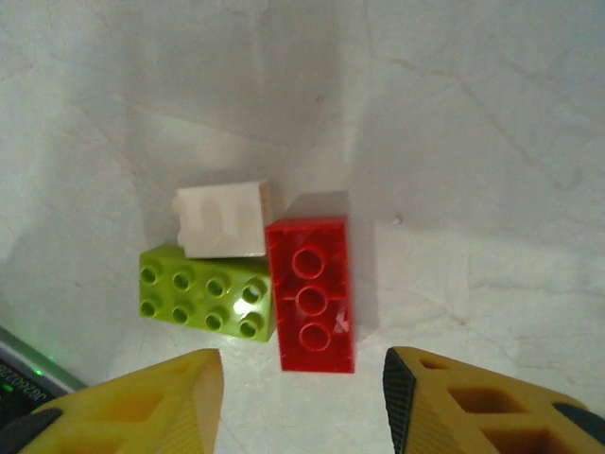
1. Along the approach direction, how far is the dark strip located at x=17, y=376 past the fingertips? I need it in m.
0.088
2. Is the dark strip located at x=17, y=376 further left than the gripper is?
yep
